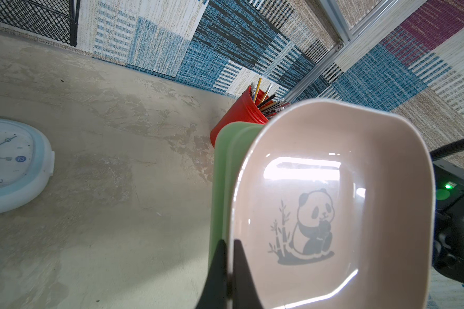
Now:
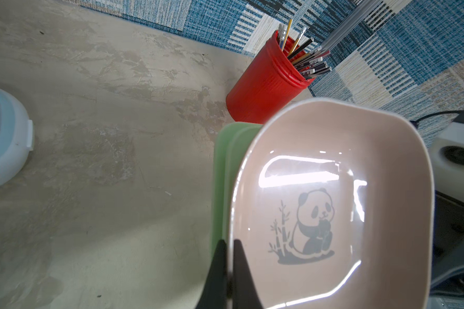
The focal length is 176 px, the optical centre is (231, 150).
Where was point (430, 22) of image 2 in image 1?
[368, 81]
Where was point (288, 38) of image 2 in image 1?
[259, 90]
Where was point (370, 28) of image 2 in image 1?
[327, 81]
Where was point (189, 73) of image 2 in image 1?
[179, 113]
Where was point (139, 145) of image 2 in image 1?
[136, 173]
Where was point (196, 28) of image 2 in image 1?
[187, 75]
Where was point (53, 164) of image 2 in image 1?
[65, 187]
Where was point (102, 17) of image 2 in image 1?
[110, 67]
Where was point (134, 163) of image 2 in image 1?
[131, 188]
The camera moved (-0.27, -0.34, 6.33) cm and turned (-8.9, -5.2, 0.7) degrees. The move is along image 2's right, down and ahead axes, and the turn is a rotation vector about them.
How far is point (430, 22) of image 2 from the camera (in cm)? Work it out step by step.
Same point in image 1: (368, 81)
Lens distortion: small, but non-square pixels can throw off triangulation
Depth: about 50.2 cm
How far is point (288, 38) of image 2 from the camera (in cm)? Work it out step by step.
Same point in image 1: (259, 90)
Lens distortion: small, but non-square pixels can throw off triangulation
Depth: about 33.3 cm
